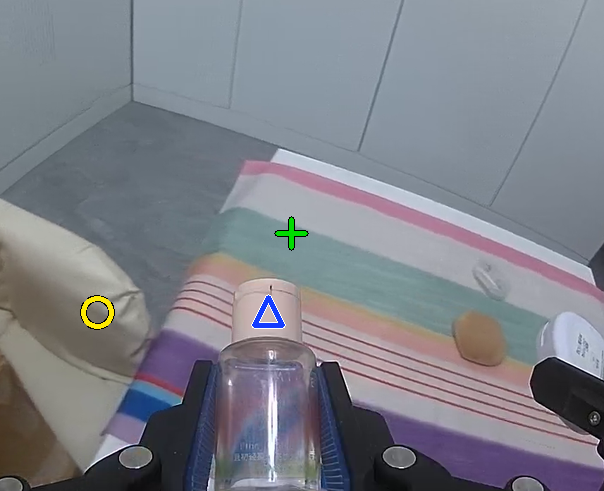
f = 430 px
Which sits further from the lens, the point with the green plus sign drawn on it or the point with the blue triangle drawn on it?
point with the green plus sign drawn on it
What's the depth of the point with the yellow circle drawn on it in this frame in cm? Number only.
33.9
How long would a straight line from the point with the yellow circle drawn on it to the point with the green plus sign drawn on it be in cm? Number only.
24.7
